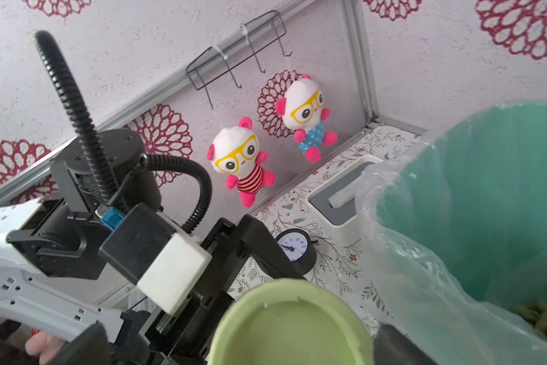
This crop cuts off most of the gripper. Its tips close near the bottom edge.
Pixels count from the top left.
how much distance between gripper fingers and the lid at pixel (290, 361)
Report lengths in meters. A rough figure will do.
Approximately 0.04 m
